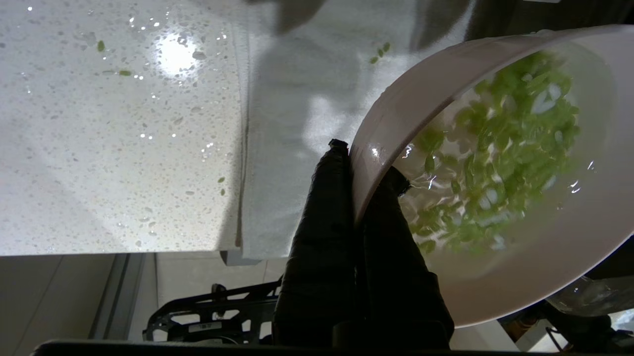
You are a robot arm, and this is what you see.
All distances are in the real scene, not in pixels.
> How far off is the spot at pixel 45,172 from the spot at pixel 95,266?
~0.893 metres.
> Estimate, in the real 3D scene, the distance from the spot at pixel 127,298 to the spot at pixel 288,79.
~1.161 metres.
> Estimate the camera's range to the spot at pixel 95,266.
~1.008 metres.
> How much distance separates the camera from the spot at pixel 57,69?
~0.248 metres.
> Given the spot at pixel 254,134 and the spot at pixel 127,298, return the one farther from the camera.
The spot at pixel 127,298.
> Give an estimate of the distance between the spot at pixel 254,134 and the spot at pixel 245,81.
~0.053 metres.
